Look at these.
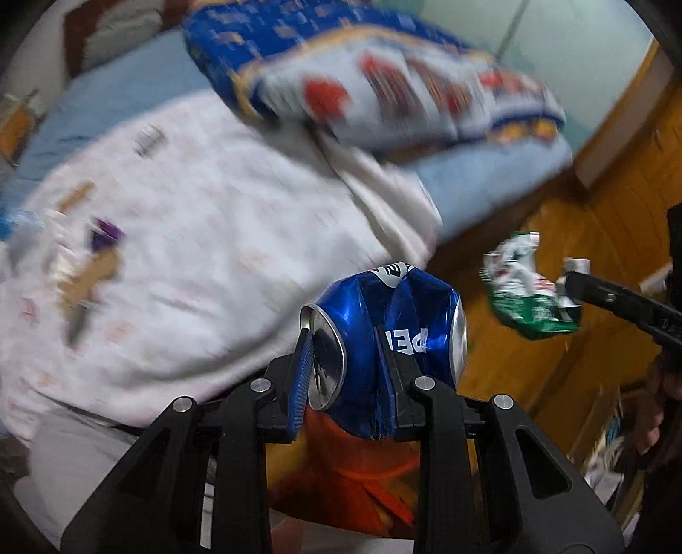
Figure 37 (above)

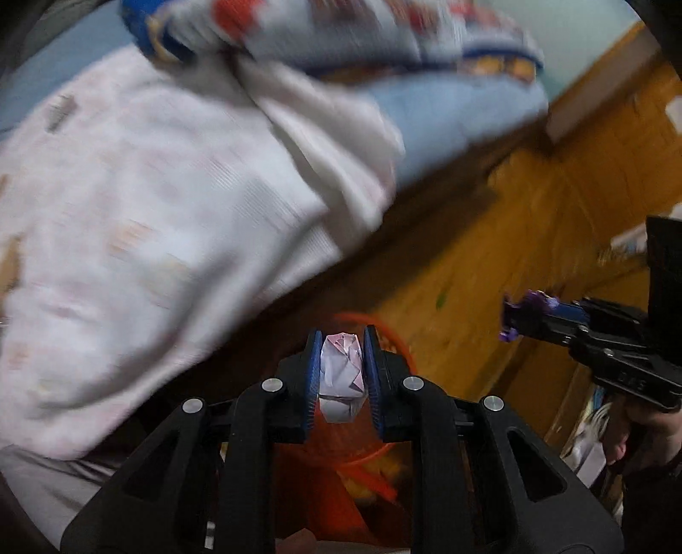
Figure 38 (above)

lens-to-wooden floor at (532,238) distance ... 985 mm
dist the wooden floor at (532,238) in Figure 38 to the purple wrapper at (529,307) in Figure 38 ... 1147 mm
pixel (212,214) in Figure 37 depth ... 251 mm
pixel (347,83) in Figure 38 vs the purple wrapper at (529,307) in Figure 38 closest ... the purple wrapper at (529,307) in Figure 38
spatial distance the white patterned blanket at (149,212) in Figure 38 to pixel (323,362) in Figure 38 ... 130 mm
